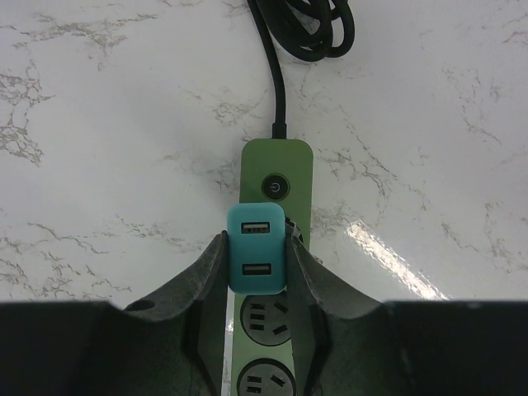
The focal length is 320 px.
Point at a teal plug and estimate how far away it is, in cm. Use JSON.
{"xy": [256, 227], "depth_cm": 14.1}
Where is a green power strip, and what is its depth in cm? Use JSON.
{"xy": [277, 160], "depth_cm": 20.2}
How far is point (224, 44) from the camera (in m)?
0.24
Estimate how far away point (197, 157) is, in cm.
23.7
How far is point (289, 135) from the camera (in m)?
0.23
